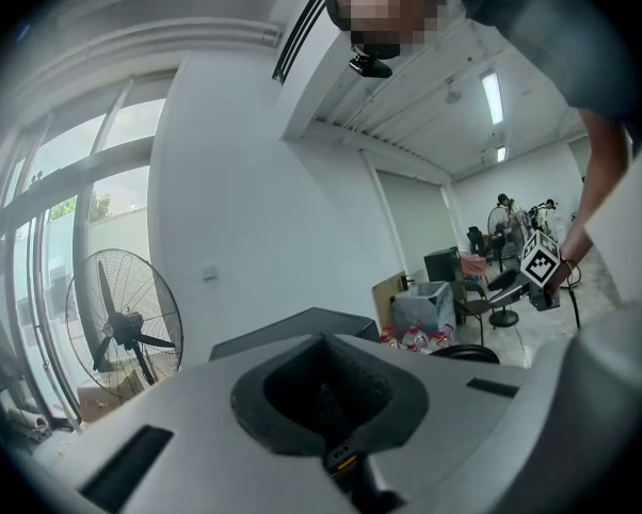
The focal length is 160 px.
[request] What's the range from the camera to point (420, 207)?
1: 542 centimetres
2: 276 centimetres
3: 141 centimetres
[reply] 2: 276 centimetres
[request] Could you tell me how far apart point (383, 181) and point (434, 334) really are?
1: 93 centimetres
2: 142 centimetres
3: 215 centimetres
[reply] 3: 215 centimetres
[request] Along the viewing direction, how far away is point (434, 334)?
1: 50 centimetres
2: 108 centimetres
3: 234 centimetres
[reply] 2: 108 centimetres
